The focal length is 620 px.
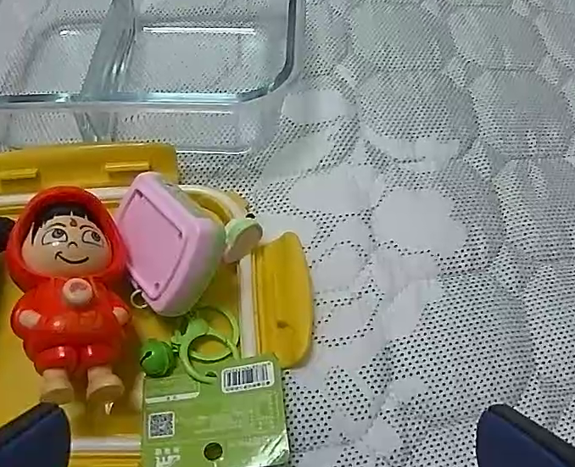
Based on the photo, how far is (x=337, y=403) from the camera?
26.3 centimetres

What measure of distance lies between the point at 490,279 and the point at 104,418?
0.191 meters

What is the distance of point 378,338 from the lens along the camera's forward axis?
0.918 ft

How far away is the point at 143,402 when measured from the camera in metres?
0.253

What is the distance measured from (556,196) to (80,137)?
0.881 feet

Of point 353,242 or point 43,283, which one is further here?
point 353,242

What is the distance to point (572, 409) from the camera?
262 millimetres

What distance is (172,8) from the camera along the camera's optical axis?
0.412m

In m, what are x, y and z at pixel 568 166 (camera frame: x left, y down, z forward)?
(-0.163, -0.040, 0.341)

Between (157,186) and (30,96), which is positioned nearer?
(157,186)

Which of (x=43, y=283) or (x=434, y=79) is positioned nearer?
(x=43, y=283)

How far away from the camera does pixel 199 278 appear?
10.03 inches

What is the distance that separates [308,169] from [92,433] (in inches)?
6.78

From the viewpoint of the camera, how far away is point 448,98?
0.365 m

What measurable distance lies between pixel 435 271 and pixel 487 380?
5.9 cm

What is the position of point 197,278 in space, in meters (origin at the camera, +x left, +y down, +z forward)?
(0.036, 0.018, 0.254)

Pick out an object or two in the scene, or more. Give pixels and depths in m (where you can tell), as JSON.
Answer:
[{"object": "divided glass container", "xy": [135, 47]}, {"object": "quilted bedspread", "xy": [525, 115], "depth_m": 0.361}, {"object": "red hooded figurine", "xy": [71, 293], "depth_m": 0.230}, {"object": "pink keychain toy", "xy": [169, 242], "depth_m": 0.255}]

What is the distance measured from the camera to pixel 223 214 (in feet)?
1.016
